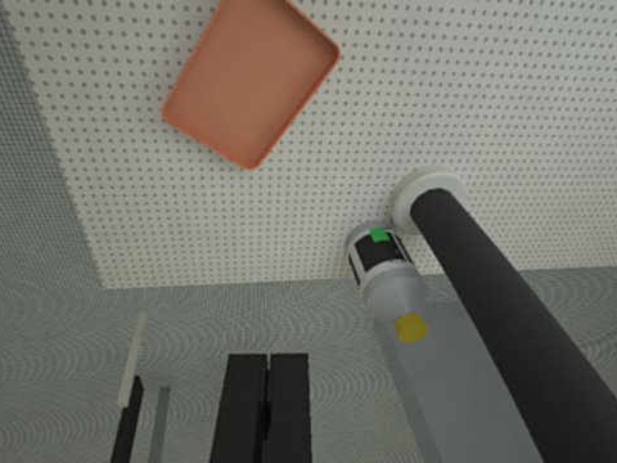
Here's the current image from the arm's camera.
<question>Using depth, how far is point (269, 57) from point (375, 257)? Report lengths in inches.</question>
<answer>Approx. 9 in.</answer>
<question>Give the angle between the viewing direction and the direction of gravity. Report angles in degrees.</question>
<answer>Approx. 39°.</answer>
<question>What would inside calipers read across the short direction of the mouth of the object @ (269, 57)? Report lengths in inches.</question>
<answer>Approx. 4 in.</answer>
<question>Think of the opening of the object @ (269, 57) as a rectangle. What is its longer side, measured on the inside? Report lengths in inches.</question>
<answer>Approx. 5 in.</answer>
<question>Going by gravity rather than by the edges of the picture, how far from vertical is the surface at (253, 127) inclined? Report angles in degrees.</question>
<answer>Approx. 90°.</answer>
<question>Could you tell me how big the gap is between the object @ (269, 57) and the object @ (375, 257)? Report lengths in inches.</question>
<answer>Approx. 6 in.</answer>
